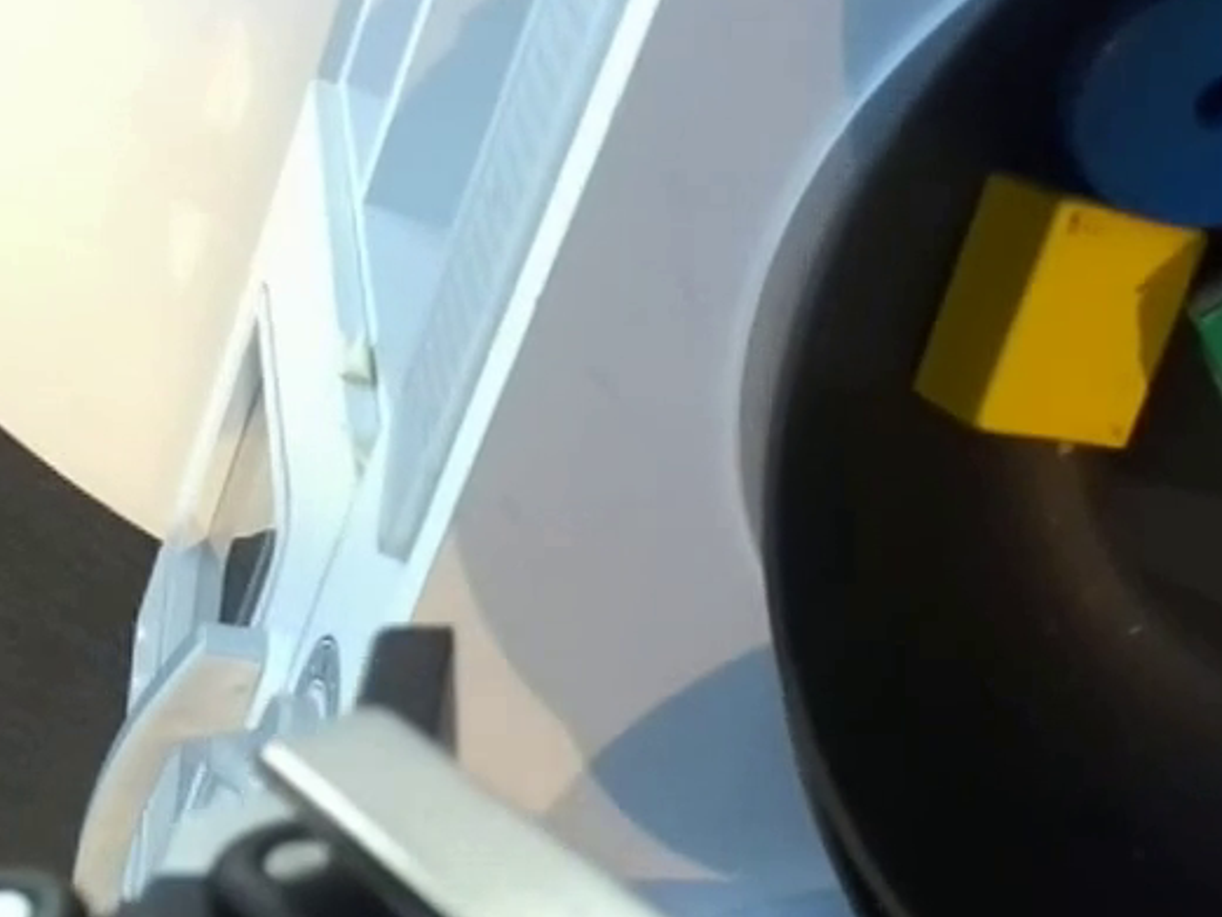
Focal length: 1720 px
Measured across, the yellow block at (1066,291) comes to 35 millimeters.
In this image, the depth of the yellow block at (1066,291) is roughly 265 millimeters.
